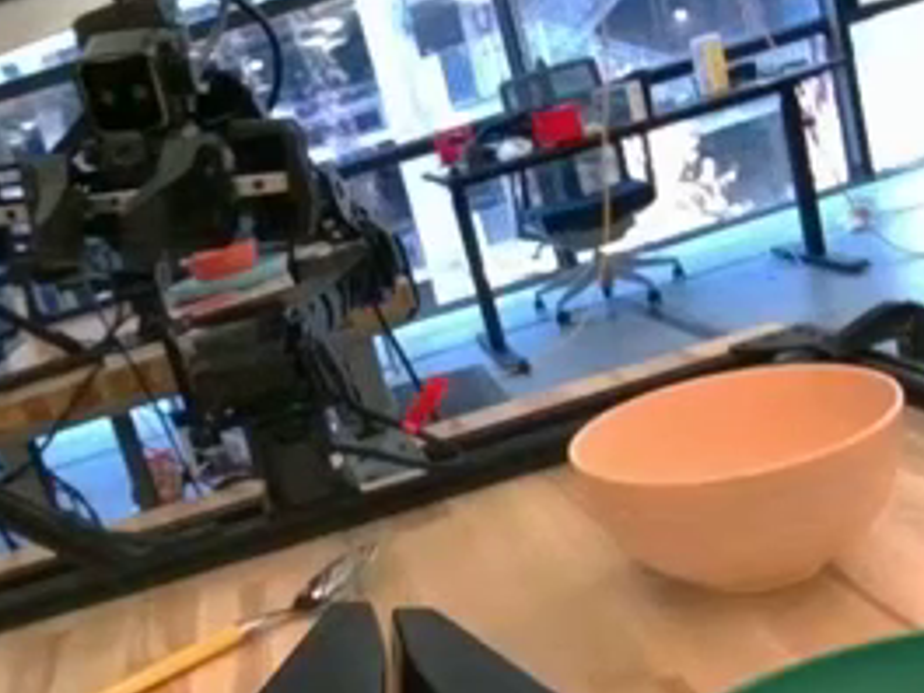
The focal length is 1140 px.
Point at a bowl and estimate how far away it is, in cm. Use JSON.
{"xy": [747, 519], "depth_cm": 48.5}
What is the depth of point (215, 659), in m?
0.629
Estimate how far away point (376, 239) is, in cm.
90.8
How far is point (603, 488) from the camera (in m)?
0.522
